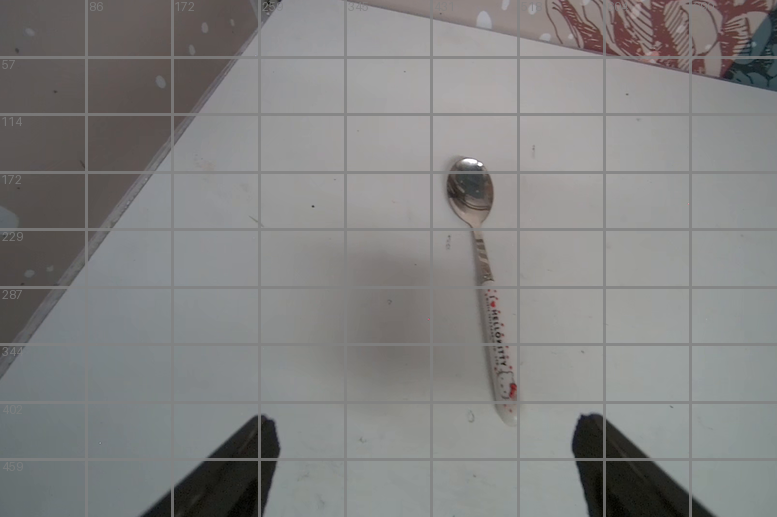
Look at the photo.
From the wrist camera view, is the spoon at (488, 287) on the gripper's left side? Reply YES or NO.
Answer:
NO
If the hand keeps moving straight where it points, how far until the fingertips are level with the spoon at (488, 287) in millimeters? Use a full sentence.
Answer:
In the pointing direction, the distance still to close between the jaws and the spoon at (488, 287) is 121 mm.
